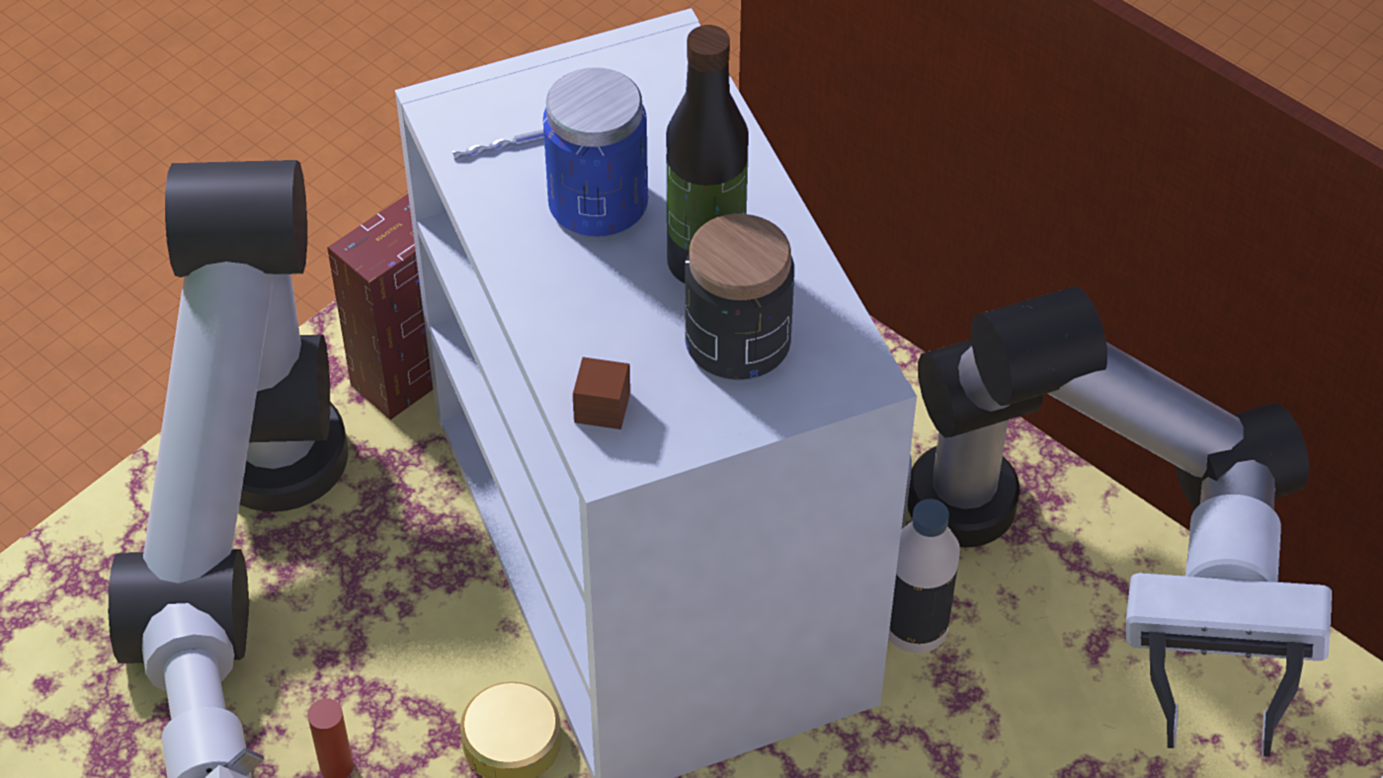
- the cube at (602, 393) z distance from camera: 1.79m.
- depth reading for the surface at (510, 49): 3.68m.
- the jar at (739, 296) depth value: 1.76m.
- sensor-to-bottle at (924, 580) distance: 2.12m.
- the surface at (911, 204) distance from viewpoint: 2.77m.
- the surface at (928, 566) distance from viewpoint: 2.11m.
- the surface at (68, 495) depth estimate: 3.18m.
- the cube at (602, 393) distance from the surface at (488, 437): 0.39m.
